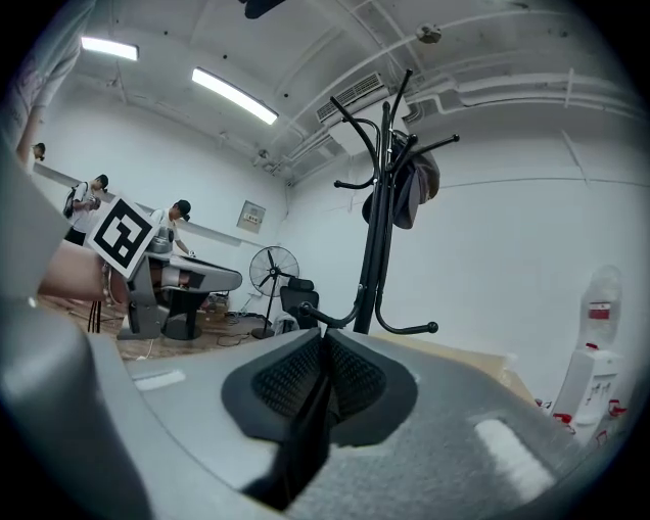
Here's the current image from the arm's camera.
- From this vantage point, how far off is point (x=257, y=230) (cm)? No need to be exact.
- about 274 cm
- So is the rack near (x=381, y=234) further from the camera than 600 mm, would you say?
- no
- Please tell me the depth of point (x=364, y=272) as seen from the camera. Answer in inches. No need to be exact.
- about 12 in
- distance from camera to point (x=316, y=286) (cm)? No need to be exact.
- about 200 cm
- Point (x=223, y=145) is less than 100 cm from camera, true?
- no
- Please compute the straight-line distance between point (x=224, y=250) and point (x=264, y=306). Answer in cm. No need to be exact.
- about 125 cm
